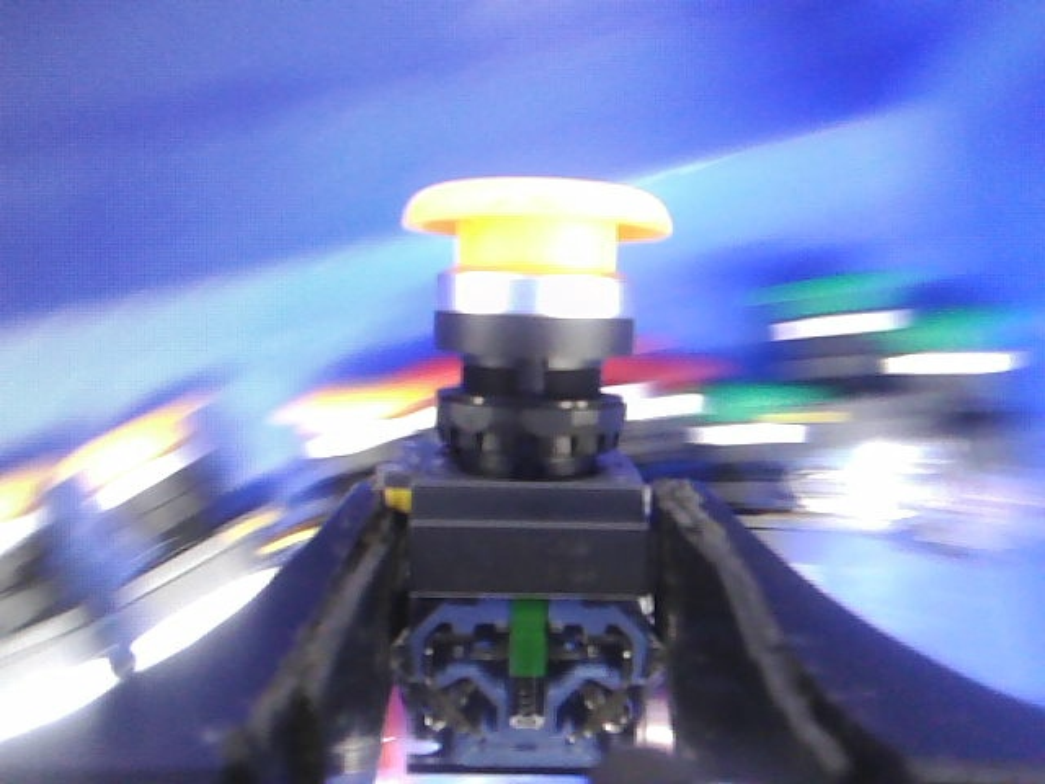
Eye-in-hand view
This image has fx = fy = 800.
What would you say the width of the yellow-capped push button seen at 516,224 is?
1.2 centimetres
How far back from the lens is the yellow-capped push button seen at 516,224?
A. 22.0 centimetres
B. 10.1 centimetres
B
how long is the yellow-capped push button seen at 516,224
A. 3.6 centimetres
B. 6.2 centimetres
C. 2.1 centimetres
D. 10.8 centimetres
A
